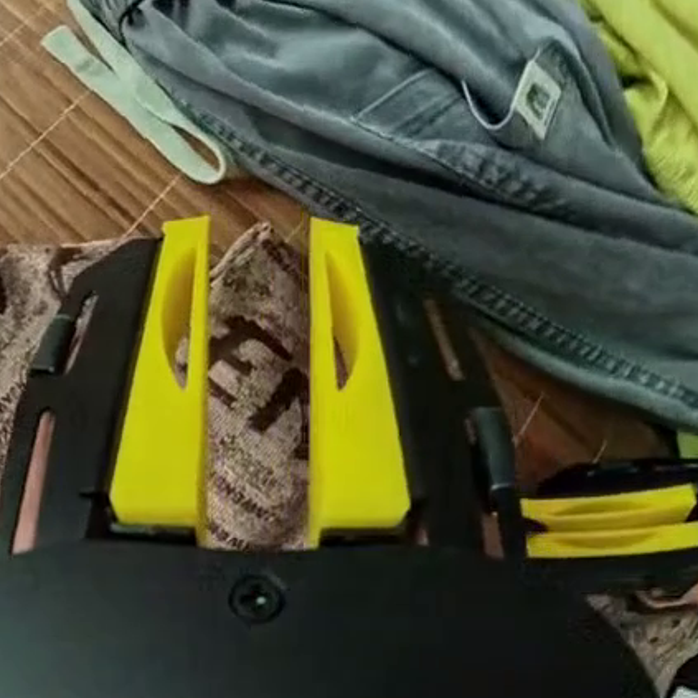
sensor-to-point (205, 99) distance - 18.2 cm
sensor-to-point (332, 471) distance - 7.4 cm
point (141, 94) vs point (580, 302) closest - Point (141, 94)
point-to-point distance point (141, 94)–point (205, 99) - 4.4 cm
which nearer point (563, 423) or point (627, 207) - Point (627, 207)
point (533, 231) depth value - 20.3 cm
d(point (563, 423), point (533, 231)) - 15.0 cm
